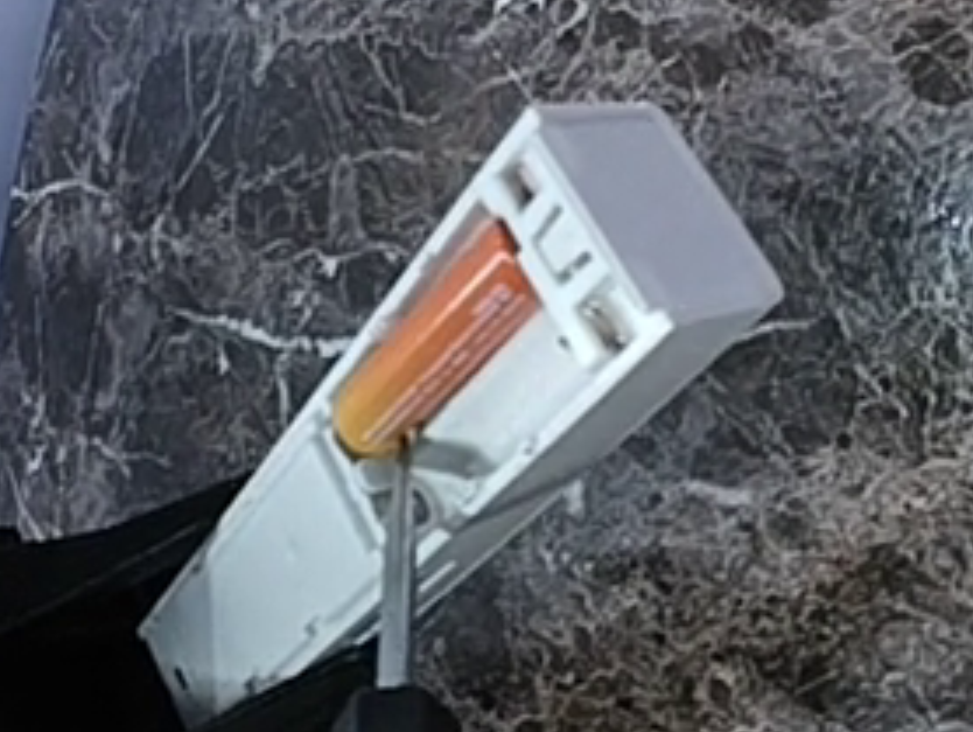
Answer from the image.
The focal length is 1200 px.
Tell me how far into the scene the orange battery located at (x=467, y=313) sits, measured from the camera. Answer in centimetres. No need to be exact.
14 centimetres
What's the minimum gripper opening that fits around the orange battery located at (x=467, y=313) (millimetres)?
11 millimetres
